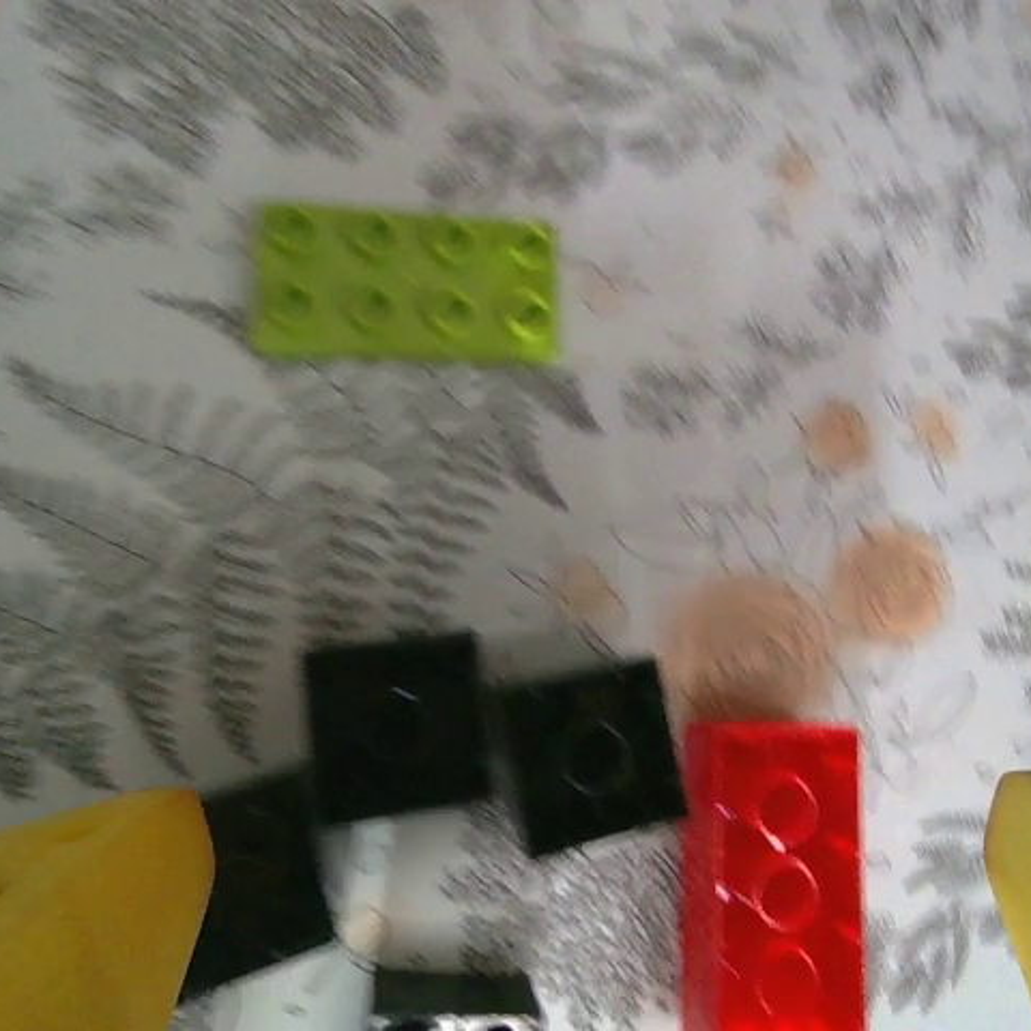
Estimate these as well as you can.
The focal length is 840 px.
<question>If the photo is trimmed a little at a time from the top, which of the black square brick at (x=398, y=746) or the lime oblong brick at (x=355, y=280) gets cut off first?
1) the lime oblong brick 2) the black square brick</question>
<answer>1</answer>
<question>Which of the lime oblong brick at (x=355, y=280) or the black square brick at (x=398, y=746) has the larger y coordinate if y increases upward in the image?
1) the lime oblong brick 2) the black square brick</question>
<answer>1</answer>
